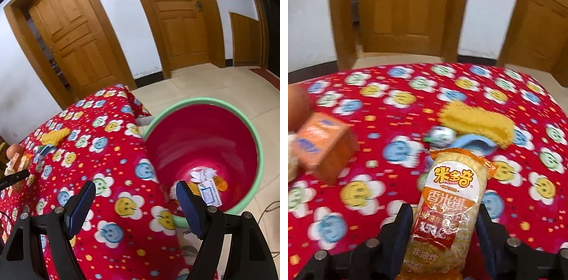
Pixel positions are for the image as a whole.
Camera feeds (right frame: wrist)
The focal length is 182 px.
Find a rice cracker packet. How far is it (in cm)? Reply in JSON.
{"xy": [447, 202], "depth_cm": 10.5}
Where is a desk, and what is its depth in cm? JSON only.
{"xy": [536, 149], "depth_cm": 20.8}
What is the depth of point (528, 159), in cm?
19.7
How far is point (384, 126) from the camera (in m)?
0.198
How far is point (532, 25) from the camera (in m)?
1.195
